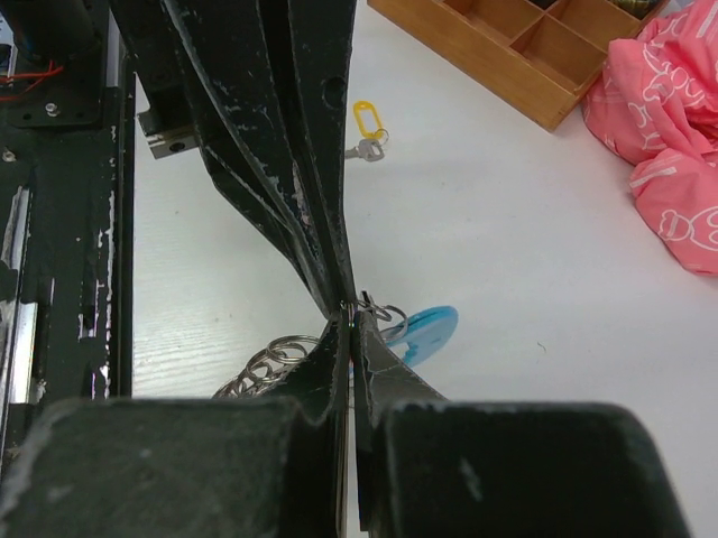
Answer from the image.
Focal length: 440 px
The yellow tag at (362, 105): nearer than 20 centimetres to the end effector's fingertips? Return a boolean.
False
